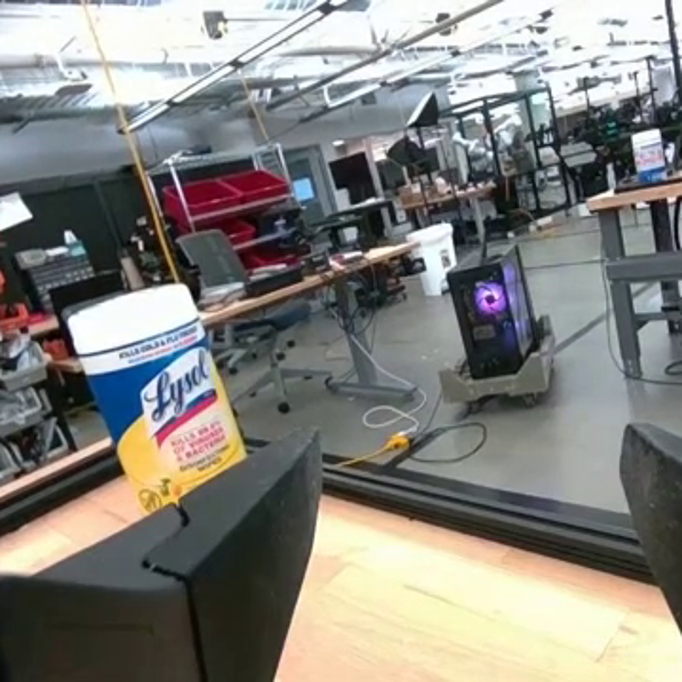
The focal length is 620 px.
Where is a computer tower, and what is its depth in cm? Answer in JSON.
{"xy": [489, 290], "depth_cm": 250.7}
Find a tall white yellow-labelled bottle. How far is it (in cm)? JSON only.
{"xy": [139, 338], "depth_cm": 50.4}
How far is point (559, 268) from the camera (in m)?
4.85
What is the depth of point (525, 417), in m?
2.51
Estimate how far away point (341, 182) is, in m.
4.76
